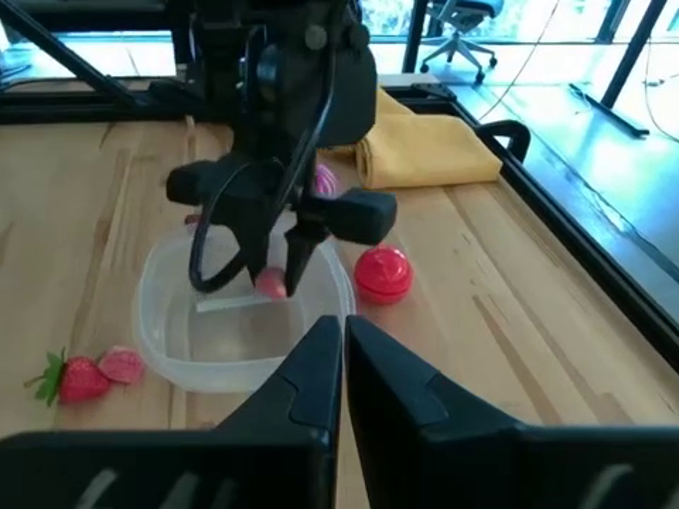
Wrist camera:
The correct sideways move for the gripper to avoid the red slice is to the right.
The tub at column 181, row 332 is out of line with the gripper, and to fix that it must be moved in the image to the right.
